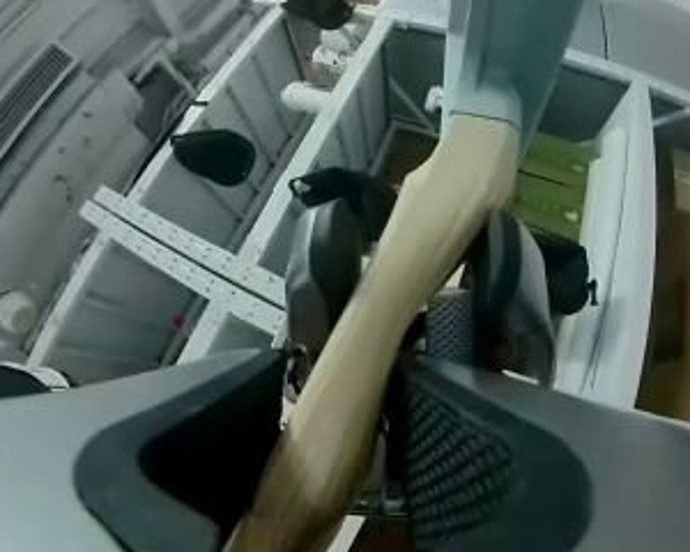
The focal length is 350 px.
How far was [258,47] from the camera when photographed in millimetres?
1069

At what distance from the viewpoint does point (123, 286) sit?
1.02 meters

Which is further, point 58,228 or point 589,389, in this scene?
point 58,228

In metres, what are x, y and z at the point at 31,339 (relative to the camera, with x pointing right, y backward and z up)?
(-1.105, -1.021, -0.290)

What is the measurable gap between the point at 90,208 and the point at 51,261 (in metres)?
0.83

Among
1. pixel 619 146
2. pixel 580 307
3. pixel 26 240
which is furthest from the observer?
pixel 26 240

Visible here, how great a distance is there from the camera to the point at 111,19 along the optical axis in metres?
1.31

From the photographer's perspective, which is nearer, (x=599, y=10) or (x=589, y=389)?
(x=589, y=389)

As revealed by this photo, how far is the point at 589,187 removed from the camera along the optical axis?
3.120ft

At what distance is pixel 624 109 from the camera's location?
2.748 ft

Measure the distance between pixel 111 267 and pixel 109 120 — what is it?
0.91m

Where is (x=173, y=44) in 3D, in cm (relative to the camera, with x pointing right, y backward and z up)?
(-92.0, -144.0, 117.1)

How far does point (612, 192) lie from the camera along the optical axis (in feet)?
2.67

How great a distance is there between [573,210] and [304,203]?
84.1 centimetres

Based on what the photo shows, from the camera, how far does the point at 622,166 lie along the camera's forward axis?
79.5cm

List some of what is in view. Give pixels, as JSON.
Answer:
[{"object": "handle", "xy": [376, 313]}]

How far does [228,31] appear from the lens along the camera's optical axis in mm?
1626

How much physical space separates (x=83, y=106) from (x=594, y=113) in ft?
6.82
